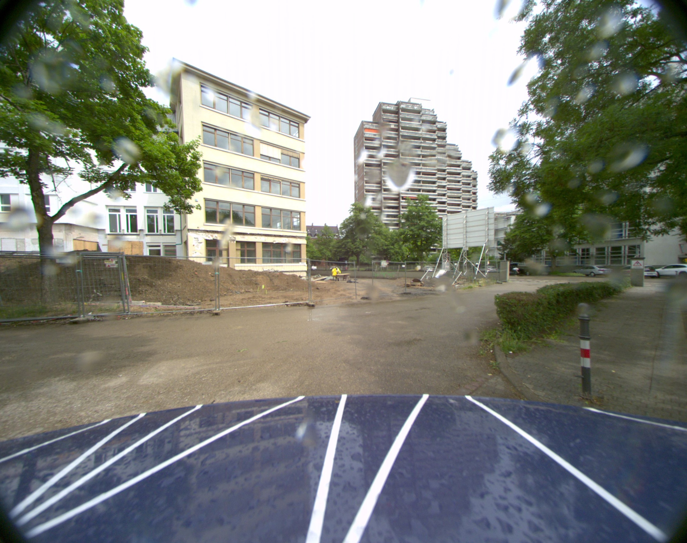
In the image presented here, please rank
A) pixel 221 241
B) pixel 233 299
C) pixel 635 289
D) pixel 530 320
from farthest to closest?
pixel 221 241
pixel 635 289
pixel 233 299
pixel 530 320

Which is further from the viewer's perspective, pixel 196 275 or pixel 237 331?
pixel 196 275

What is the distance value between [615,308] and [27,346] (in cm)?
1689

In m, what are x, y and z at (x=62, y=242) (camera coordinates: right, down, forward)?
(-27.70, -3.14, 23.69)

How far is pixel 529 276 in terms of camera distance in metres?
35.5

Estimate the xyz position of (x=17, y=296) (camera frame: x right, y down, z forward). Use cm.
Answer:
(-1250, 83, 920)

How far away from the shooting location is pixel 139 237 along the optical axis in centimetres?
2781

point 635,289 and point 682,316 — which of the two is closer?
point 682,316

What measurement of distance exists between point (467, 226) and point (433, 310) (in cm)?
1721

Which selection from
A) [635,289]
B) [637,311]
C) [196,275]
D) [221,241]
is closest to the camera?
[637,311]

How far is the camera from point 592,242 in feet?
107

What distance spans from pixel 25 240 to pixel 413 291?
36416 millimetres

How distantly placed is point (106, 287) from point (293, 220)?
72.1 ft

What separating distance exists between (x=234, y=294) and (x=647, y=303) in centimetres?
1913

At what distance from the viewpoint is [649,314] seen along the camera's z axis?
24.1 feet

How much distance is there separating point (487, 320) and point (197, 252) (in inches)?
1013

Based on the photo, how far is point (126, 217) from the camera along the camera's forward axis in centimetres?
2755

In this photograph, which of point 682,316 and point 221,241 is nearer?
point 682,316

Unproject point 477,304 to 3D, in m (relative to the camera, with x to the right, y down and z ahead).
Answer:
(6.32, 1.45, 11.46)

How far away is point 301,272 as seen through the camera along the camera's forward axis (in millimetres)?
31475

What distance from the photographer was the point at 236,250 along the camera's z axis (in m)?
26.8

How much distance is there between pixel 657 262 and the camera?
33.1m

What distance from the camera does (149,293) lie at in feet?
36.2
